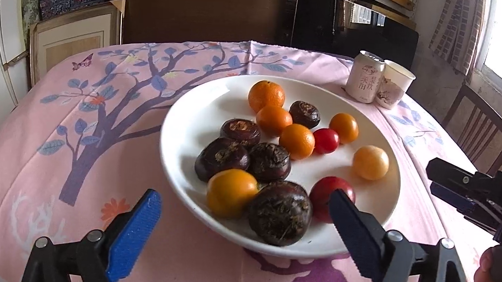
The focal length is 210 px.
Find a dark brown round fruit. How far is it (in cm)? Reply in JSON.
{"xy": [222, 154], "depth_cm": 17.8}
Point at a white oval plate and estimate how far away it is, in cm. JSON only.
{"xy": [194, 120], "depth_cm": 23.3}
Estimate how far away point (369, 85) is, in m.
0.341
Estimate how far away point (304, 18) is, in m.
0.930
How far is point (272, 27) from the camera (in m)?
1.011
